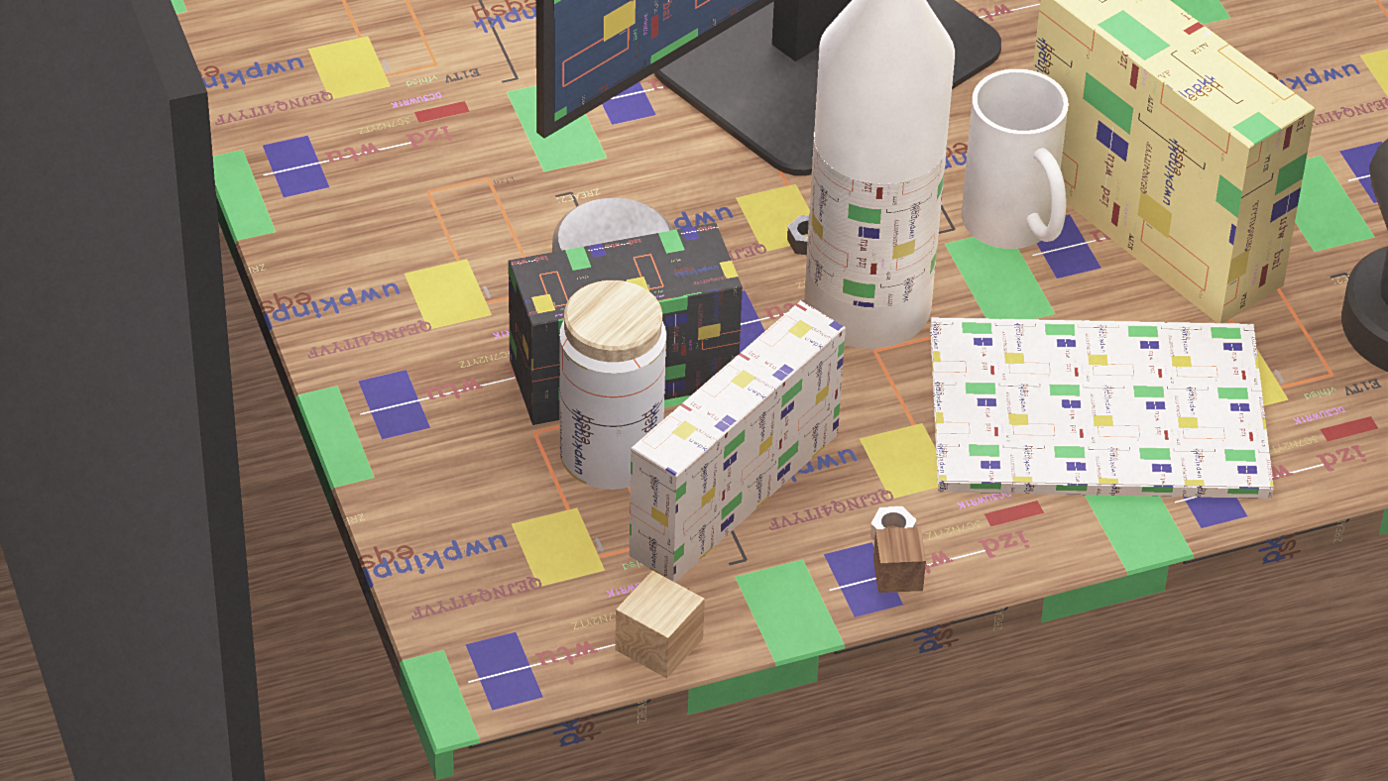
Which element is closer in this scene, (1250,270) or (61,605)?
(1250,270)

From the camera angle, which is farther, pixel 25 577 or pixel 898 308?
pixel 25 577

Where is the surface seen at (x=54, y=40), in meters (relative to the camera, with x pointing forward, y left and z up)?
(2.514, 0.389, 0.213)

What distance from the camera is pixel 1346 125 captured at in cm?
299.0

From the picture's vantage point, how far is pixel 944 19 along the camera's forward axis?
304.4cm

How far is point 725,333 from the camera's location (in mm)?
2754

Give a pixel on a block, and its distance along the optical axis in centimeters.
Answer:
[899, 559], 265.4 centimeters

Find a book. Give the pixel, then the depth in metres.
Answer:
(1098, 408), 2.776 metres

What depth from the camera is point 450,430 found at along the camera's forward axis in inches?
108.76

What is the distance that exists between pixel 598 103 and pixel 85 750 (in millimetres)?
887

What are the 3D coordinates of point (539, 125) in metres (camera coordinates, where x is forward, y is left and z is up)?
(2.817, 0.105, 0.181)

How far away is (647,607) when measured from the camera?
260.7cm

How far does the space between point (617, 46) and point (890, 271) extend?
0.805 ft

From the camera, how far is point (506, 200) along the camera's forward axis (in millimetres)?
2915

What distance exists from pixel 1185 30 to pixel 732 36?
37.8cm

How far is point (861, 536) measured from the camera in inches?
106.54

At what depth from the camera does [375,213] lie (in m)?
2.903

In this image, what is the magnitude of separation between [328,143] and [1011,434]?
0.550 meters

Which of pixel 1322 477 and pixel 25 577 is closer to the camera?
pixel 1322 477
